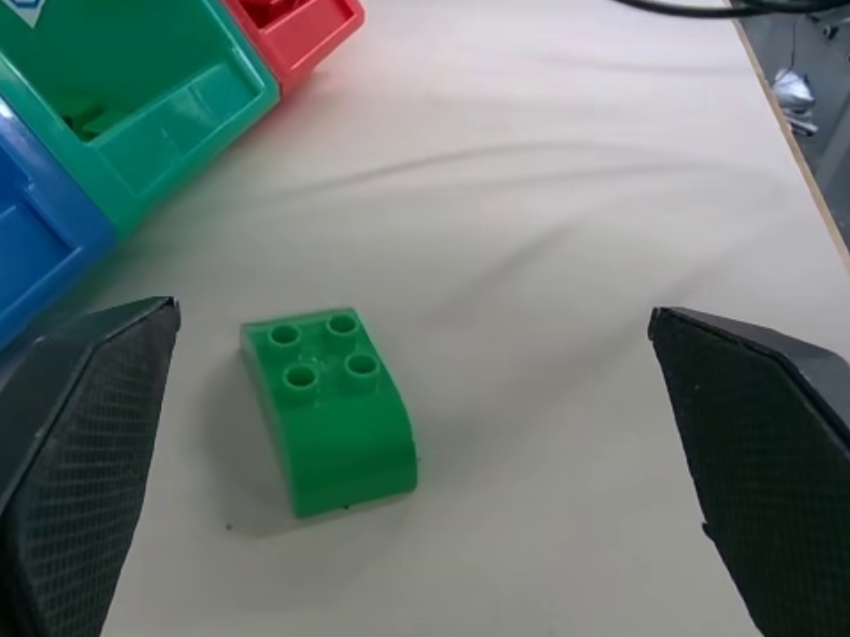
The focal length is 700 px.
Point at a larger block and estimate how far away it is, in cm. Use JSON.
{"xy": [15, 233], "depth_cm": 16.2}
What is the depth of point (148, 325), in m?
0.09
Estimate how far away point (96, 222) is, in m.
0.18
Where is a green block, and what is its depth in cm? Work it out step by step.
Pixel: (338, 419)
Endpoints: (270, 425), (394, 387)
Size in pixels = √((394 − 270)² + (425 − 387)²) = 130 px
Actual size ≈ 2.9 cm
Distance = focal length × actual size / size in pixels = 700 × 2.9 / 130 = 15.6 cm
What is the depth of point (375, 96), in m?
0.33
